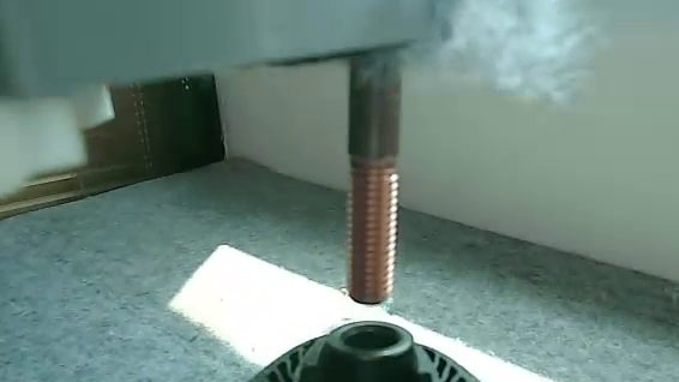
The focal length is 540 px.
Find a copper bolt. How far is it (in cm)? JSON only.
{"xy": [374, 88], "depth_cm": 9.4}
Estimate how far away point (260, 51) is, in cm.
6.4
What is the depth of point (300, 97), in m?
0.651
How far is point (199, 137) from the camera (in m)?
0.756
